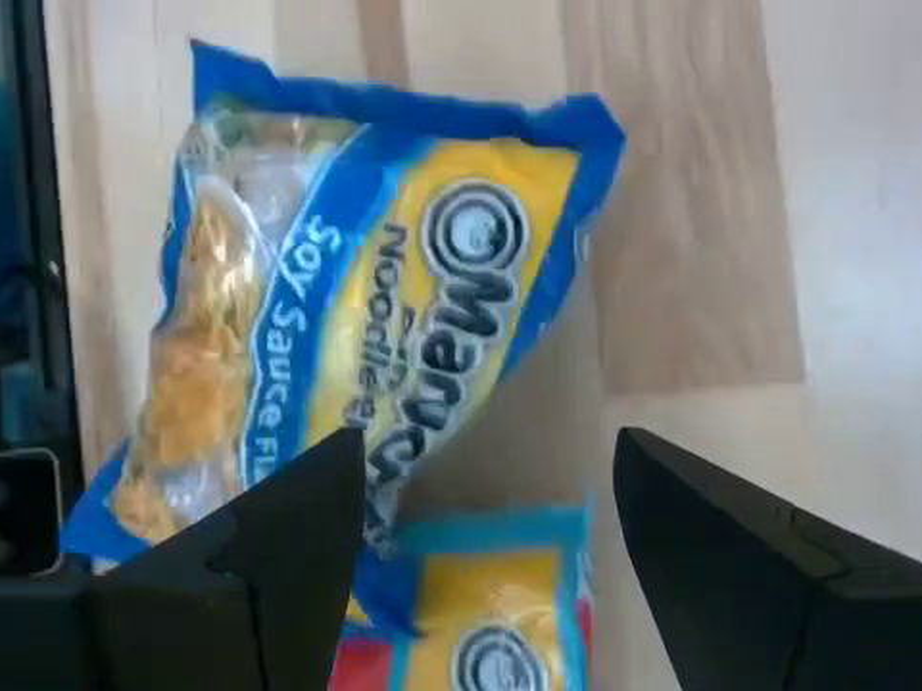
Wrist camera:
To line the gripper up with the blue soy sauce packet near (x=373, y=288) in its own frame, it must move 2 cm up.
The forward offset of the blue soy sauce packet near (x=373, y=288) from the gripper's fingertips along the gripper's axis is 3 cm.
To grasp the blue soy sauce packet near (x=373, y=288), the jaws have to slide left.
